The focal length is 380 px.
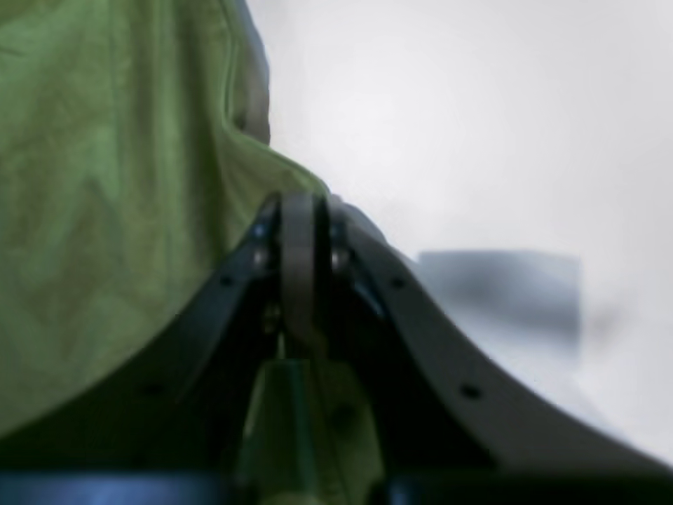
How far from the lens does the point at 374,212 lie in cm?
12.0

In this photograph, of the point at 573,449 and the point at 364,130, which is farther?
the point at 364,130

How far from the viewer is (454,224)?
116 mm

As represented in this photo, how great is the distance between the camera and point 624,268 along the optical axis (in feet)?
0.356

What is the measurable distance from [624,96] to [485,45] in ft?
0.124

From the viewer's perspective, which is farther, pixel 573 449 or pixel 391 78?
pixel 391 78

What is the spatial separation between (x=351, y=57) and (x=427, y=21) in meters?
0.023

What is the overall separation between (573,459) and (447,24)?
0.358 ft

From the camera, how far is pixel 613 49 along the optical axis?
4.08 inches

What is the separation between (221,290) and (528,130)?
9.2 cm

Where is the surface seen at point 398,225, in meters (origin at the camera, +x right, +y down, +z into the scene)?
(0.019, -0.008, 0.120)

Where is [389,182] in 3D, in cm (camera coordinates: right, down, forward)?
(1.6, -2.1, 11.8)

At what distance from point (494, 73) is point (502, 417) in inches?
3.69

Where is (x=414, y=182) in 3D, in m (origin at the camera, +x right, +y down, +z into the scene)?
(0.023, -0.021, 0.117)

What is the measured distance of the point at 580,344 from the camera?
113 millimetres

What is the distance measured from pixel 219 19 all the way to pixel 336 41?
0.041 meters

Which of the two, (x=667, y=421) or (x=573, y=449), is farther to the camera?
(x=667, y=421)

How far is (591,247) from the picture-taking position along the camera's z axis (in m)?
0.109

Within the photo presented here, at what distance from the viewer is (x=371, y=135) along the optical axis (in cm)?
11.8

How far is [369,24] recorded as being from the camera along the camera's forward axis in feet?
0.375

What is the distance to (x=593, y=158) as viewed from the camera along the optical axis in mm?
107
